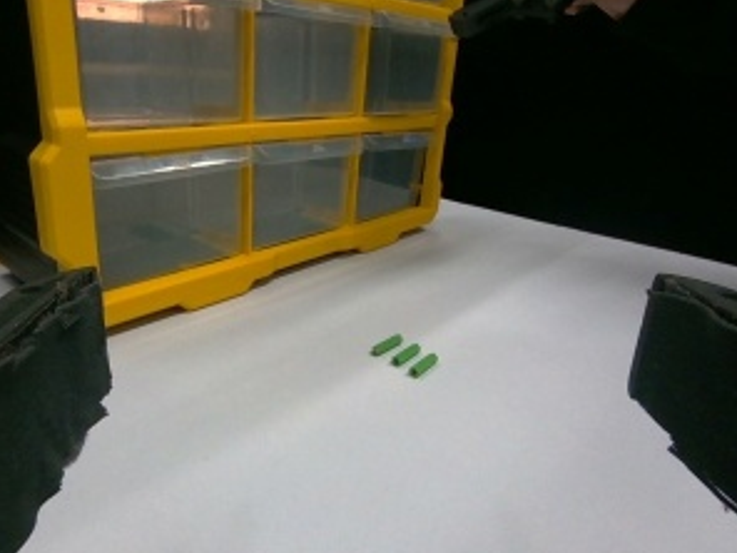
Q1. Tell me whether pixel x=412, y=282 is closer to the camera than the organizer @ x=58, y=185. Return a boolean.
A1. false

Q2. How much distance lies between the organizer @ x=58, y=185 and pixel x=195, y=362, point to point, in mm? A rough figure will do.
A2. about 120 mm

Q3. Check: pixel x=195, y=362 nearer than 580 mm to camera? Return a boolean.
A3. true

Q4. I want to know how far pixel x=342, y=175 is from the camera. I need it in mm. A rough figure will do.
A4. about 469 mm

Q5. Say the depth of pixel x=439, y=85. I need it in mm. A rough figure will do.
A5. about 543 mm

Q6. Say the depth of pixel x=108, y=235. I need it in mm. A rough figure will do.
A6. about 308 mm

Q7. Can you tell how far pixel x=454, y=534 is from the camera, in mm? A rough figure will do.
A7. about 214 mm

